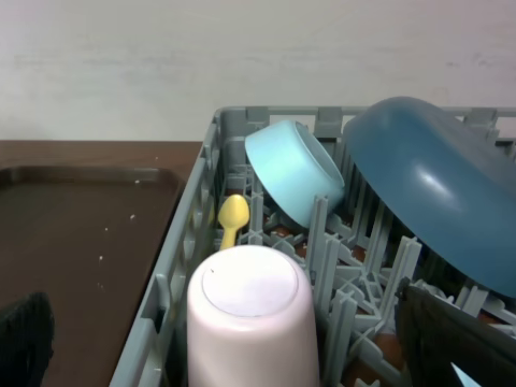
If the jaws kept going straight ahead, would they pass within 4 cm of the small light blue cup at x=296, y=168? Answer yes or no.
No.
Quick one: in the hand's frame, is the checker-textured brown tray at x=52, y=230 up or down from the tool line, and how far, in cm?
Down 14.0 cm.
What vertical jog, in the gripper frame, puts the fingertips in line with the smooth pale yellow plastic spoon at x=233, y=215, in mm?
Down 106 mm.
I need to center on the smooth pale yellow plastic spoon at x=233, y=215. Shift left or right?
Right.
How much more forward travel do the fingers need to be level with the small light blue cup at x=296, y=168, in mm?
223 mm.
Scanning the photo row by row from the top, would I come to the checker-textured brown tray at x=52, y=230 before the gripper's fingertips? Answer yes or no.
Yes.
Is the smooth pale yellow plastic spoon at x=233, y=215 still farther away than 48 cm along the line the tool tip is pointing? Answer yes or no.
No.
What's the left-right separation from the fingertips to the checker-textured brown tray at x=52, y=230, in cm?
Left 19.6 cm.
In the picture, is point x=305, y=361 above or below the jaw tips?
Below.
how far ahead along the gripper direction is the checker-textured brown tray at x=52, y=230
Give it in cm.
27.9 cm.
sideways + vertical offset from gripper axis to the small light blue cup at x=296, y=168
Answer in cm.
Right 6.9 cm, down 4.0 cm.
